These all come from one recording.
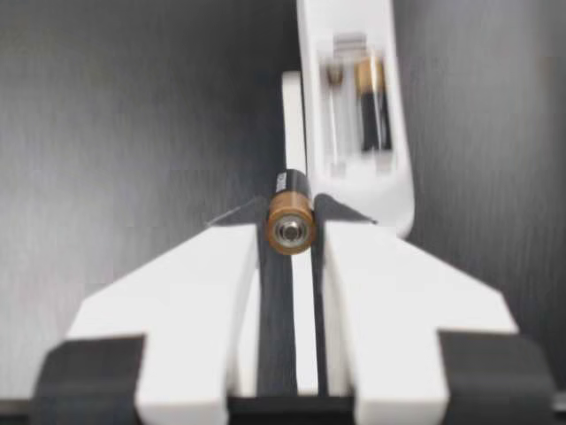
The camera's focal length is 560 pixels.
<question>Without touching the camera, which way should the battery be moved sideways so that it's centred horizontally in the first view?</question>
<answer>left</answer>
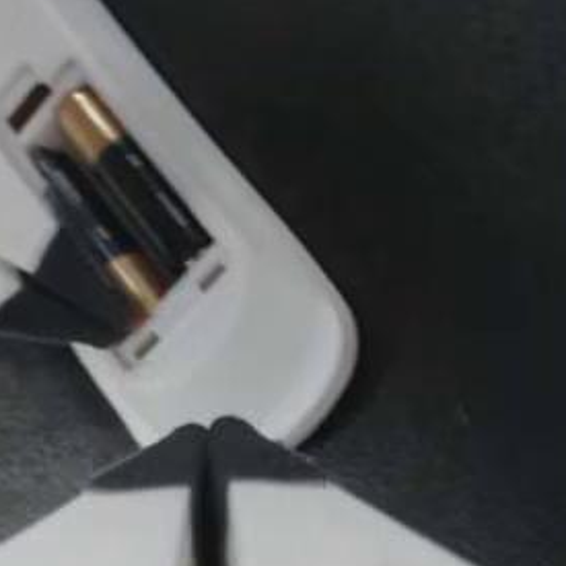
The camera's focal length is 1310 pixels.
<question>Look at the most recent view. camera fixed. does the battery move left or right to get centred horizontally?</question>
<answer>right</answer>
